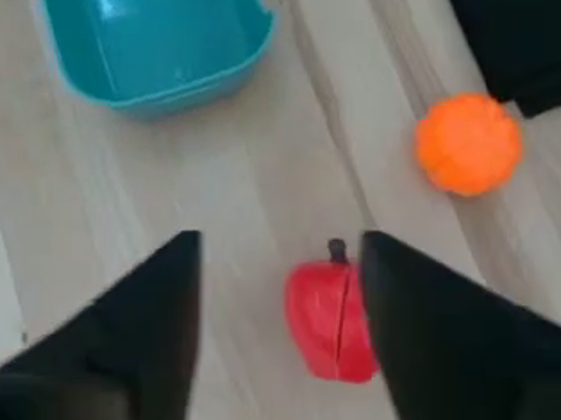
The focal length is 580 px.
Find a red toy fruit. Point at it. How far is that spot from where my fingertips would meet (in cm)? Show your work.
Where the fingertips would meet: pixel (287, 262), depth ≈ 11.0 cm
Red toy fruit: pixel (326, 317), depth ≈ 25.2 cm
Ahead = object depth − fingertip depth = 25.2 − 11.0 = 14.2 cm
Right of the fingertips ≈ 3.0 cm
Down from the fingertips ≈ 4.9 cm
Distance = √(ahead² + right² + down²) = √(14.2² + 3.0² + 4.9²) = 15.3 cm
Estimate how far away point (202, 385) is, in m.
0.29
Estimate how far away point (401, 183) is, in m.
0.31
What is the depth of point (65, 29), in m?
0.29
